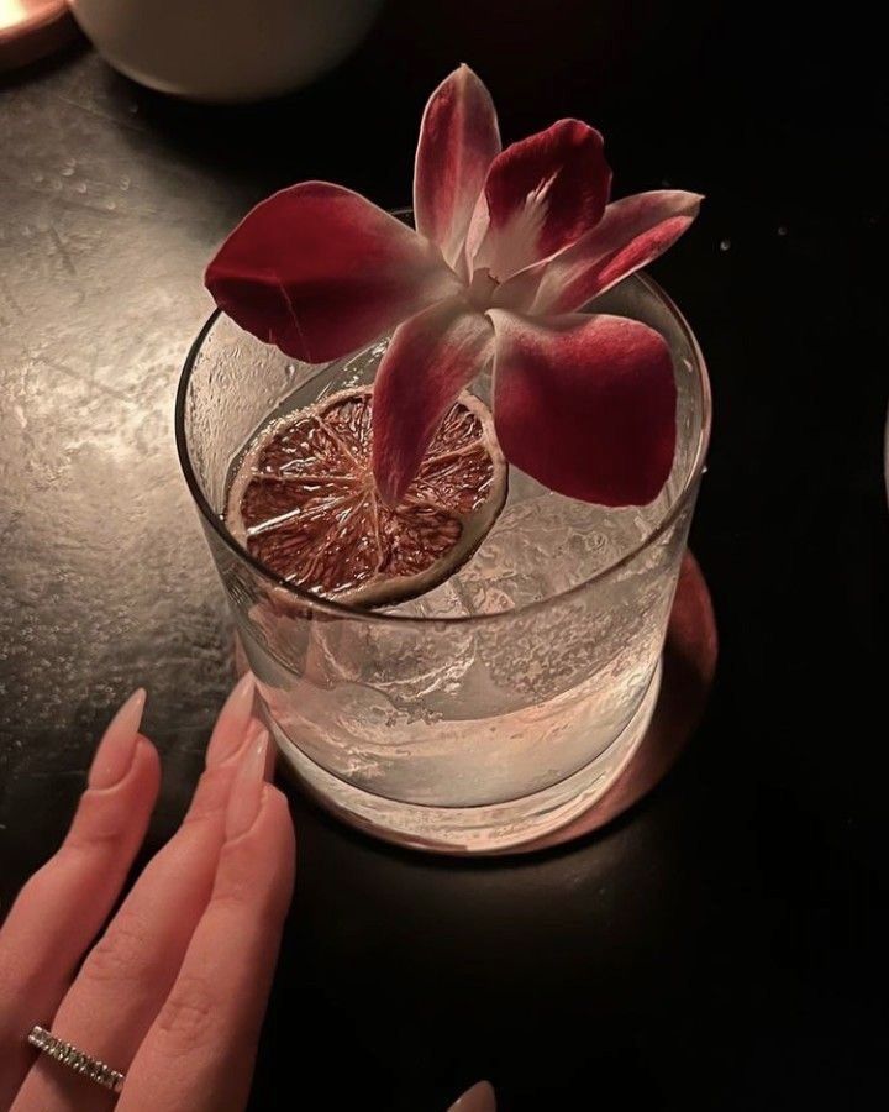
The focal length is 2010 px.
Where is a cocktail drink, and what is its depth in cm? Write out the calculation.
Location: (436, 580)
Edges: (214, 320), (609, 783)
Apparent size = √((609 - 214)² + (783 - 320)²) = 609 px
True size ≈ 10.5 cm
Distance = focal length × true size / apparent size = 2010 × 10.5 / 609 = 34.7 cm
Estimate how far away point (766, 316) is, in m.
0.455
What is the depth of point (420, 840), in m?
0.373
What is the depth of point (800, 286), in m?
0.462
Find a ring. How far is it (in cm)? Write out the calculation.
Location: (75, 1059)
Edges: (31, 1033), (122, 1086)
Apparent size = √((122 - 31)² + (1086 - 1033)²) = 105 px
True size ≈ 1.8 cm
Distance = focal length × true size / apparent size = 2010 × 1.8 / 105 = 34.5 cm
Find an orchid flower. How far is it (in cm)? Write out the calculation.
Location: (477, 299)
Edges: (258, 206), (673, 381)
Apparent size = √((673 - 258)² + (381 - 206)²) = 450 px
True size ≈ 6.8 cm
Distance = focal length × true size / apparent size = 2010 × 6.8 / 450 = 30.4 cm
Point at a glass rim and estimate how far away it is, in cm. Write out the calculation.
Location: (448, 620)
Edges: (204, 520), (700, 468)
Apparent size = √((700 - 204)² + (520 - 468)²) = 499 px
True size ≈ 8.0 cm
Distance = focal length × true size / apparent size = 2010 × 8.0 / 499 = 32.2 cm
